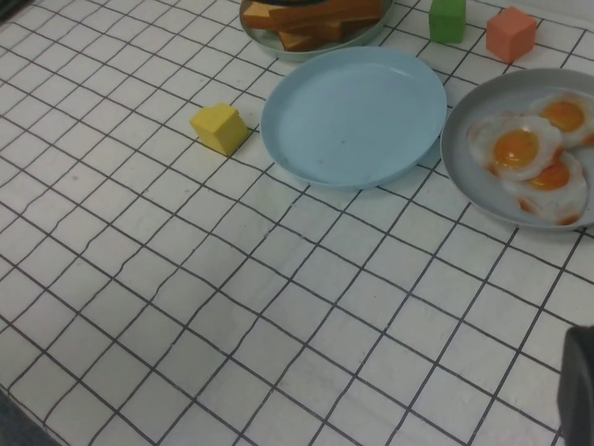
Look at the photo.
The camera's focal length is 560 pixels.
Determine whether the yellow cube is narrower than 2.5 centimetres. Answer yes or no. No
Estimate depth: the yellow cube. 54.8 centimetres
